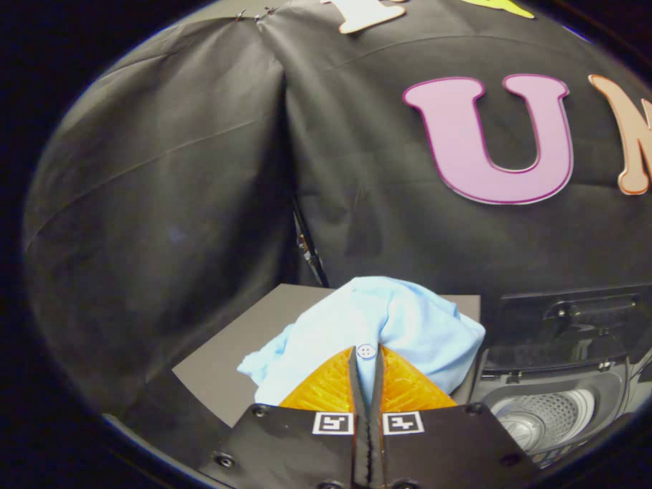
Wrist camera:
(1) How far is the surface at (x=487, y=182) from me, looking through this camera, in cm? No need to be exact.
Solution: around 34cm
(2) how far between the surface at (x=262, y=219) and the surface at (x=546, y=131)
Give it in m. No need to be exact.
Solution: around 0.57m
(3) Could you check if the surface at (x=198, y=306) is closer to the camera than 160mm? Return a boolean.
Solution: false
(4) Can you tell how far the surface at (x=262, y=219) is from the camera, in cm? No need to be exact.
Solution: around 48cm
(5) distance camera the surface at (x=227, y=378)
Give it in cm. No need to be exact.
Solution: around 25cm
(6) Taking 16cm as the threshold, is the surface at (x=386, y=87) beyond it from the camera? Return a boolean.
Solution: true
